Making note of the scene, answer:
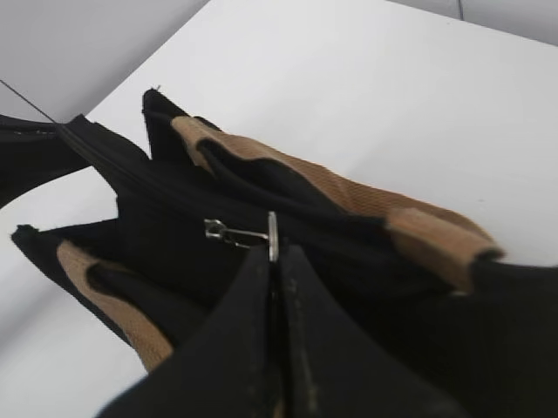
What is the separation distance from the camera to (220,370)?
0.215ft

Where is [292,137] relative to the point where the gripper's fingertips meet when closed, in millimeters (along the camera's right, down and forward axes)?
(12, -81, 299)

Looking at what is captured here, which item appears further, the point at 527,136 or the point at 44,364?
the point at 44,364

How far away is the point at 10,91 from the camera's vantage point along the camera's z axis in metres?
0.58

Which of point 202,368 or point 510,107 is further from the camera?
point 510,107

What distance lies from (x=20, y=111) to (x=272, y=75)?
0.37 metres

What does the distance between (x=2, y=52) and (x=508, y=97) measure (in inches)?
23.30

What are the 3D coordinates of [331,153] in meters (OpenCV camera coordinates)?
(0.046, -0.036, 0.390)

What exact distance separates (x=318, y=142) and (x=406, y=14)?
0.533ft

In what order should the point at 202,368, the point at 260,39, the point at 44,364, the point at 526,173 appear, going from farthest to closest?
the point at 260,39
the point at 44,364
the point at 526,173
the point at 202,368

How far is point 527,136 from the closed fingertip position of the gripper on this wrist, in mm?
279

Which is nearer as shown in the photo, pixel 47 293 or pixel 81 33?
pixel 47 293

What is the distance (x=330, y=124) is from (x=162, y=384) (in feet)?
1.19

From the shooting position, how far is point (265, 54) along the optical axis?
0.50 m

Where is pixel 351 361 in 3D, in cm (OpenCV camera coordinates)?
(1.1, 2.7, 6.8)

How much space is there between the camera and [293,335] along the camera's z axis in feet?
0.25

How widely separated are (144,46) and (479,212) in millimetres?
534

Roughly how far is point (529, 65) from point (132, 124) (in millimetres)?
445

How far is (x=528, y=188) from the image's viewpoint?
11.85 inches

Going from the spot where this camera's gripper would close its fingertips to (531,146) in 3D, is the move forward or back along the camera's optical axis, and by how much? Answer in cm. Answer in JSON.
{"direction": "forward", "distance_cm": 19.4}

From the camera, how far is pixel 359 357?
0.07 meters

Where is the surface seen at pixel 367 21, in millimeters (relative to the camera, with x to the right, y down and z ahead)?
(91, -180, 451)

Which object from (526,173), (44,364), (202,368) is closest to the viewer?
(202,368)

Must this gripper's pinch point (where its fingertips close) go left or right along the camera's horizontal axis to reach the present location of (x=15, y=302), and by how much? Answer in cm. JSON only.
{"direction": "left", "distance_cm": 29.8}

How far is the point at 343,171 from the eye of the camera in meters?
0.38

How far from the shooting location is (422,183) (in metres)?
0.34

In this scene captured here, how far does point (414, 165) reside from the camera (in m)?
0.35
